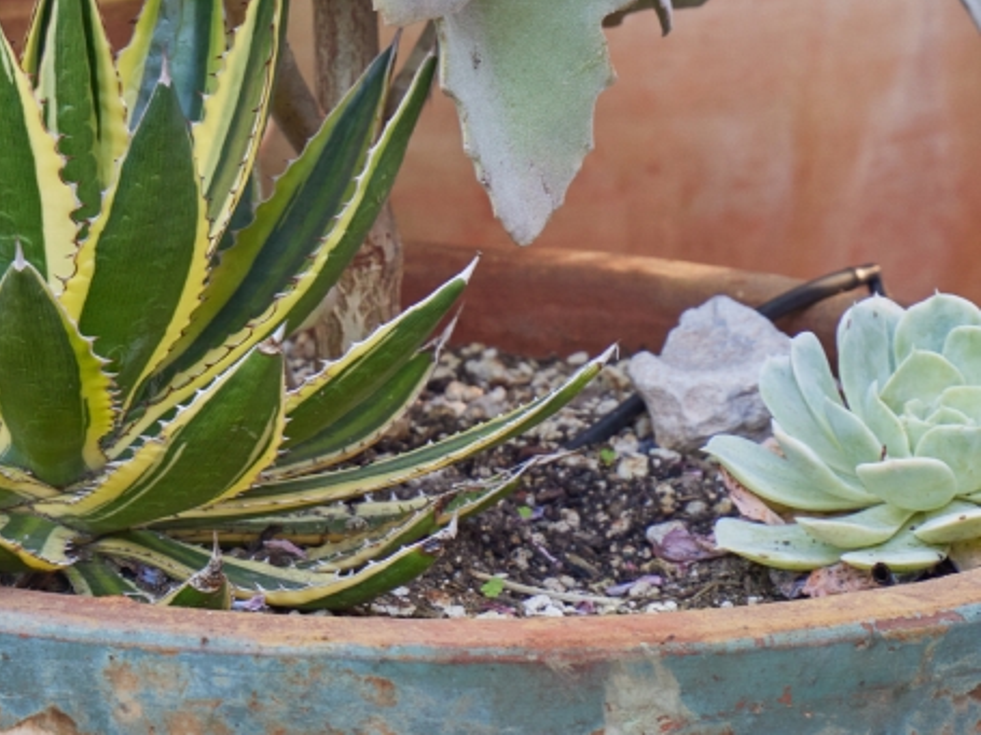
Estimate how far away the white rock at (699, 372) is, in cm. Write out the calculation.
Opposite edges: (632, 357), (784, 356)
Physical span ~ 5.0 cm
Span in pixels = sqrt((784 - 632)**2 + (357 - 356)**2) = 152 px
Focal length ~ 6690 px
Distance = focal length * physical span / span in pixels = 6690 * 5.0 / 152 = 220.1 cm
